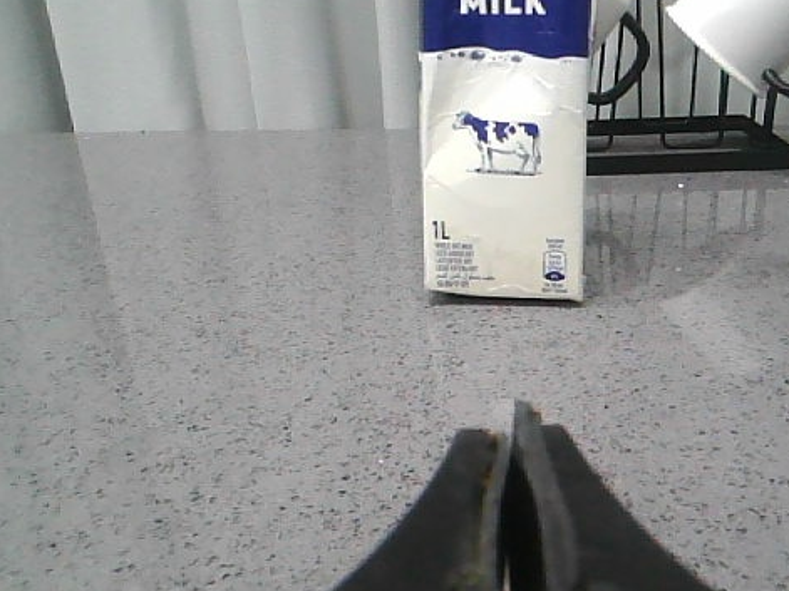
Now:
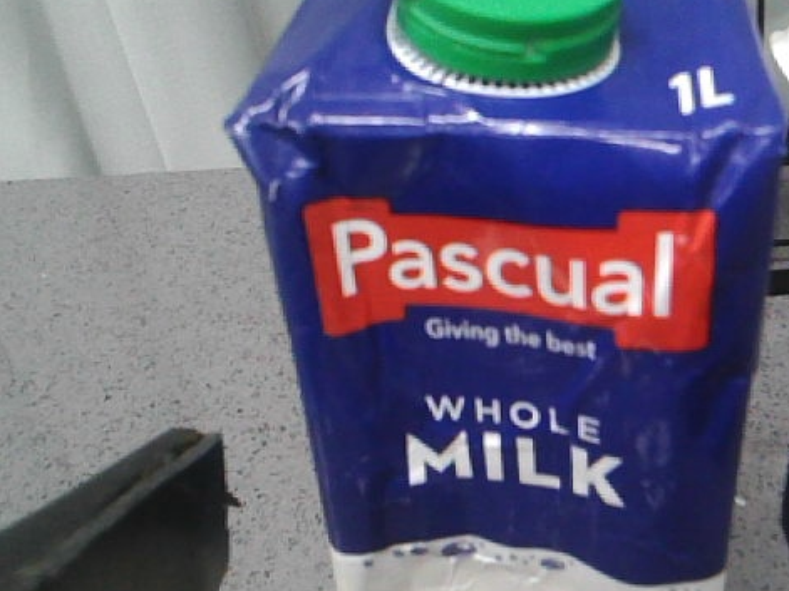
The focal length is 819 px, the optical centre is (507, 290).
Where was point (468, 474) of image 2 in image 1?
[484, 12]
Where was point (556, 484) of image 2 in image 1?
[519, 12]
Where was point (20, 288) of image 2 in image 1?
[164, 169]
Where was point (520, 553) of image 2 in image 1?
[503, 54]
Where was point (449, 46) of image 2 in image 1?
out of view
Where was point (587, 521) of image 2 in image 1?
[531, 28]
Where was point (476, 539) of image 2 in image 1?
[485, 49]
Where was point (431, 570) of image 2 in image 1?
[465, 68]
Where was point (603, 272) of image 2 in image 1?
out of view
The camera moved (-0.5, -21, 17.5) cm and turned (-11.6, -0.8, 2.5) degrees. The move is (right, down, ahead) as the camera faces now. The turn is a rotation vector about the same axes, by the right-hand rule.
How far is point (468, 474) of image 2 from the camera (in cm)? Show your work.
In image 1: (484, 12)
Lens distortion: small
With the camera's turn undone = (484, 12) rotated by (11.6, 0.8, -2.5) degrees = (477, -188)
Parallax in y = -188 - 474 = -662 px
Pixels from centre = -188 - 290 = -478 px
Depth = (focal length * move down - pixels from centre * move ahead) / parallax = (819 * (-21) - (-478) * 17.5) / (-662) = (-17199 - (-8365)) / (-662) = -8834 / (-662) = 13.3 cm
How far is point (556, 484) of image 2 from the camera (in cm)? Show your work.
In image 1: (519, 12)
Lens distortion: small
With the camera's turn undone = (519, 12) rotated by (11.6, 0.8, -2.5) degrees = (515, -190)
Parallax in y = -190 - 484 = -674 px
Pixels from centre = -190 - 290 = -480 px
Depth = (focal length * move down - pixels from centre * move ahead) / parallax = (819 * (-21) - (-480) * 17.5) / (-674) = (-17199 - (-8400)) / (-674) = -8799 / (-674) = 13.1 cm
